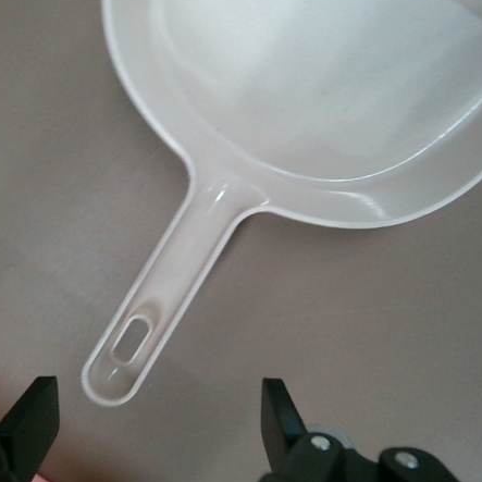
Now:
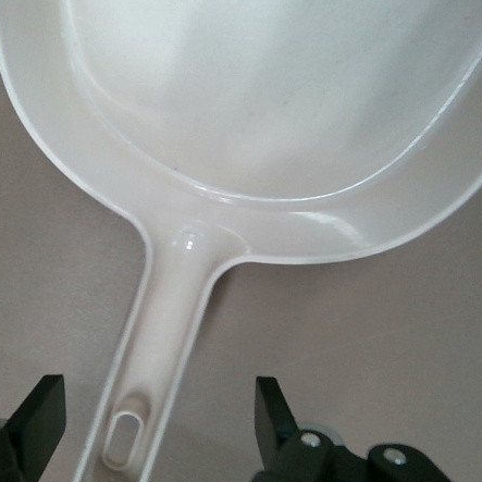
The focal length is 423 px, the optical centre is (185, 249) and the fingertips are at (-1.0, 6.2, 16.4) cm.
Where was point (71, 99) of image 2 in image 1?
[145, 46]
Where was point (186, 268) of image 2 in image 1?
[215, 210]
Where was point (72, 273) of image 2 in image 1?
[105, 201]
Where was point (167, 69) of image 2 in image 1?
[232, 43]
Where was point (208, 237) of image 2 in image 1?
[238, 189]
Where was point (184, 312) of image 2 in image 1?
[206, 245]
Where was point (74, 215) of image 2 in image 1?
[119, 151]
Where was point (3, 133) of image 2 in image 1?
[75, 62]
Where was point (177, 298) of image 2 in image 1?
[203, 232]
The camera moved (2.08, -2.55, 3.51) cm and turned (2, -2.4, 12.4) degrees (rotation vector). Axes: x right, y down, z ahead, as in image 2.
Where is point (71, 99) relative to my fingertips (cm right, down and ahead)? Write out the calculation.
In image 1: (145, 46)
Lens distortion: small
Corrected for the turn = (145, 46) rotated by (-2, 2.4, -12.4) degrees = (123, 76)
Shift in x = 123 - 71 = 52 px
Pixels from centre = 123 - 185 = -62 px
Depth = (focal length * move right - pixels from centre * move ahead) / shift = (423 * 2.08 - (-62) * 3.51) / 52 = (879.84 - (-217.62)) / 52 = 1097.46 / 52 = 21.1 cm
Right of the camera = (x - centre x) * depth / focal length = (71 - 185) * 21.1 / 423 = -5.7 cm
Down from the camera = (y - centre y) * depth / focal length = (99 - 249) * 21.1 / 423 = -7.5 cm
From the fingertips = (right, down, depth) - fingertips = (-5.7, -7.5, 21.1) - (-1.0, 6.2, 16.4) = (-4.7, -13.7, 4.7) cm
Between the fingers? no
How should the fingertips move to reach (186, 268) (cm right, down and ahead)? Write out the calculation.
In image 1: (215, 210)
Lens distortion: small
Corrected for the turn = (215, 210) rotated by (-2, 2.4, -12.4) degrees = (225, 217)
Shift in y = 217 - 268 = -51 px
Pixels from centre = 217 - 249 = -32 px
Depth = (focal length * move down - pixels from centre * move ahead) / shift = (423 * (-2.55) - (-32) * 3.51) / (-51) = (-1078.65 - (-112.32)) / (-51) = -966.33 / (-51) = 18.9 cm
Right of the camera = (x - centre x) * depth / focal length = (186 - 185) * 18.9 / 423 = 0.0 cm
Down from the camera = (y - centre y) * depth / focal length = (268 - 249) * 18.9 / 423 = 0.8 cm
From the fingertips = (right, down, depth) - fingertips = (0.0, 0.8, 18.9) - (-1.0, 6.2, 16.4) = (1.0, -5.4, 2.5) cm
Between the fingers? no
